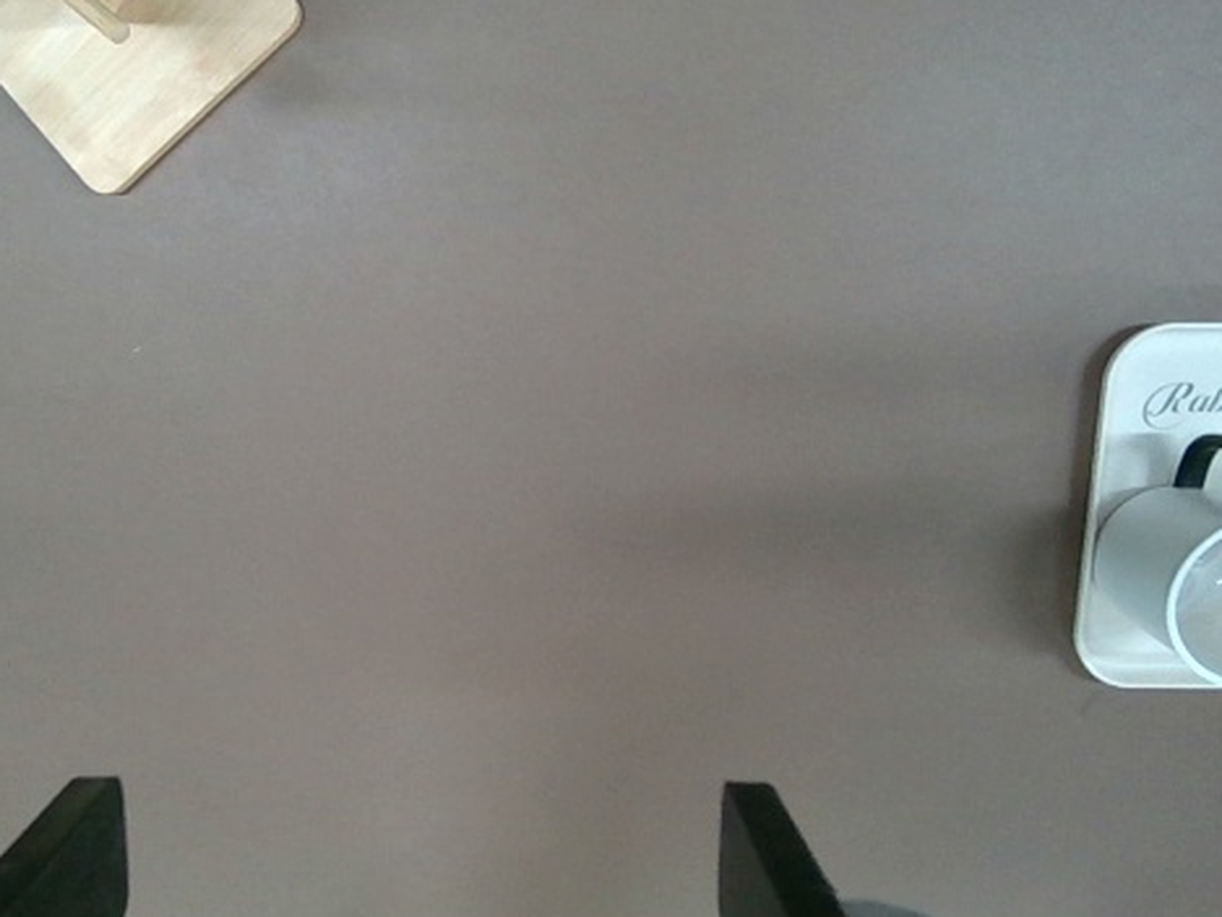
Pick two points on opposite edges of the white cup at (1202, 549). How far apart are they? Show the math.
Real size ~ 13.2 cm
Edge pixels: (1202, 438), (1202, 678)
Size in pixels = 678 - 438 = 240 px
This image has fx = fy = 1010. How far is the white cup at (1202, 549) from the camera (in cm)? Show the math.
Depth = focal length * real size / size in pixels = 1010 * 13.2 / 240 = 55.5 cm
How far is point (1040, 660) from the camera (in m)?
0.619
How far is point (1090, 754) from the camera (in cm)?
62.9
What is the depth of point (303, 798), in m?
0.666
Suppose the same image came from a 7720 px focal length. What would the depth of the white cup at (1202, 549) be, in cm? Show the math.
Depth = focal length * real size / size in pixels = 7720 * 13.2 / 240 = 424.6 cm
